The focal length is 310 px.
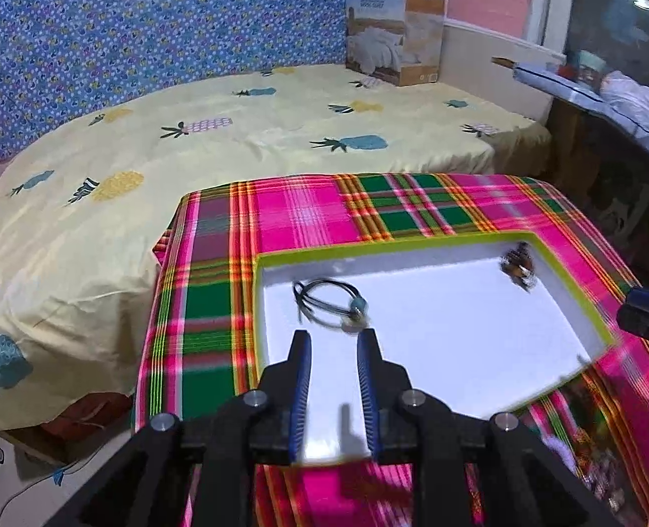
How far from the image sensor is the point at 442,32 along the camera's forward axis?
1.092 meters

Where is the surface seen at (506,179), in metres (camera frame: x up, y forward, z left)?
(0.136, 0.419, -0.293)

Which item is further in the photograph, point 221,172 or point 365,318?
point 221,172

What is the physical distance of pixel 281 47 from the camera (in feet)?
3.779

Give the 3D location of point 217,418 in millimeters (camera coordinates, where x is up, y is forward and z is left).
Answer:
(-40, 69, 28)

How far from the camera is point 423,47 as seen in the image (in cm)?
111.0

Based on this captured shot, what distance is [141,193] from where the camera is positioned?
1.559 ft

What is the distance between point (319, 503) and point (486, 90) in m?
1.563

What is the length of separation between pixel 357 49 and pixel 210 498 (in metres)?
1.665

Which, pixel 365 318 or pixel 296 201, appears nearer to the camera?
pixel 365 318

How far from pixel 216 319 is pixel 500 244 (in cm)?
27.1

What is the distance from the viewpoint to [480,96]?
116.7cm

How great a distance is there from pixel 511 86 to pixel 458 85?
0.973ft

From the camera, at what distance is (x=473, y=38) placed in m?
1.015

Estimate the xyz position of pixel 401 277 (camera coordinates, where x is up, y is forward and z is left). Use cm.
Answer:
(-1.3, 26.0, -6.6)

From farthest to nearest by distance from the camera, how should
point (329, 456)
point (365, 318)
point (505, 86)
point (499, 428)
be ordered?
1. point (505, 86)
2. point (365, 318)
3. point (329, 456)
4. point (499, 428)

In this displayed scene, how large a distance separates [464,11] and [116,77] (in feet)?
5.212

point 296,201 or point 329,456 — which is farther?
point 296,201

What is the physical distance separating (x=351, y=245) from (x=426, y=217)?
0.135m

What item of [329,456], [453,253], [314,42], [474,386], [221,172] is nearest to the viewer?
[329,456]

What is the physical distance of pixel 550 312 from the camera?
234 millimetres

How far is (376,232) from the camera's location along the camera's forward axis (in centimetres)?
30.6

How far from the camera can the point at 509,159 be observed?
30.58 inches
